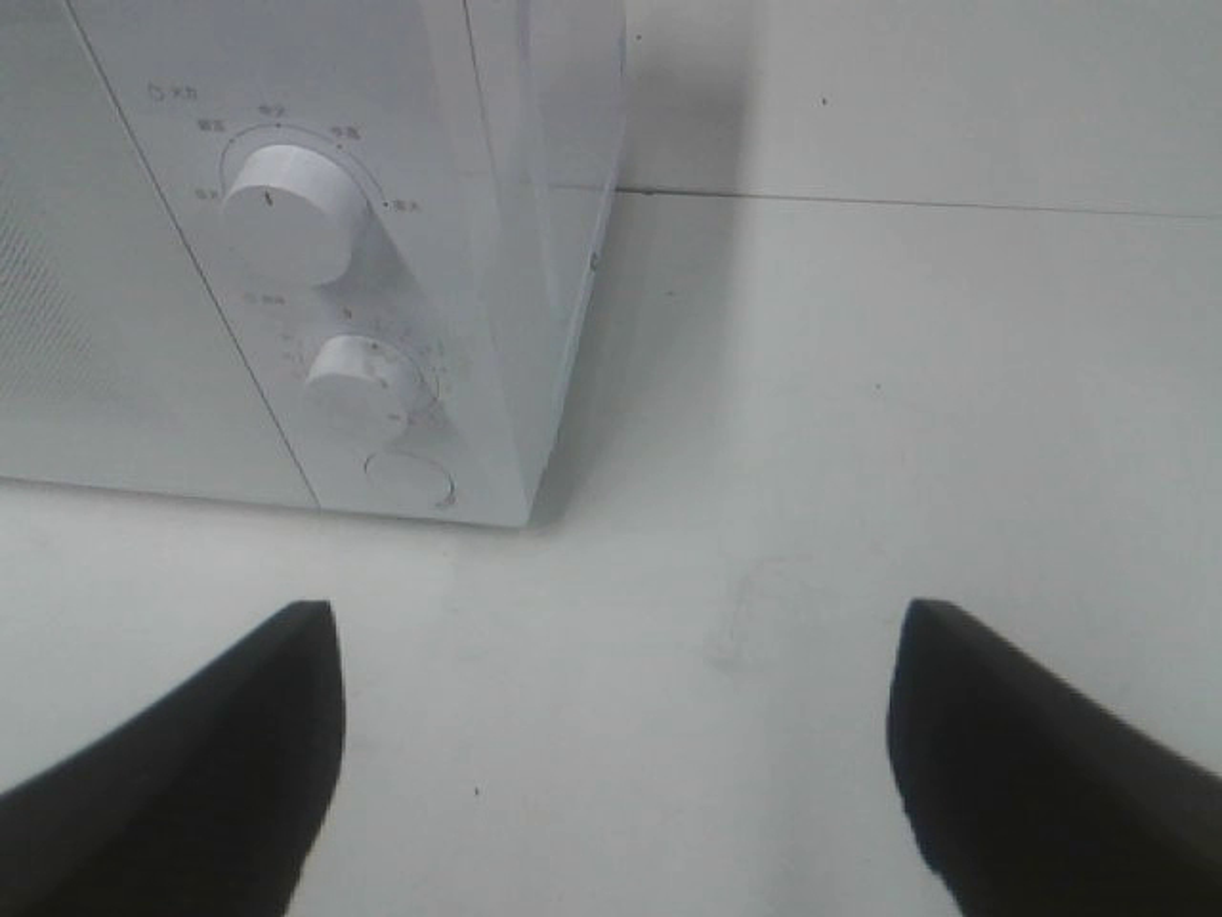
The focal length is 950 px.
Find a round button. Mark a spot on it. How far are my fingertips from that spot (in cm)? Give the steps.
Where the fingertips would meet: at (613, 669), depth ≈ 12.0 cm
Round button: at (294, 211), depth ≈ 26.2 cm
Ahead = object depth − fingertip depth = 26.2 − 12.0 = 14.2 cm
Right of the fingertips ≈ -8.7 cm
Down from the fingertips ≈ -8.9 cm
Straight-line distance = √(ahead² + right² + down²) = √(14.2² + (-8.7)² + (-8.9)²) = 18.9 cm
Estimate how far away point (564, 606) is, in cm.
39.2
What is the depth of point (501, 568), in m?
0.406
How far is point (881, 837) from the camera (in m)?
0.327
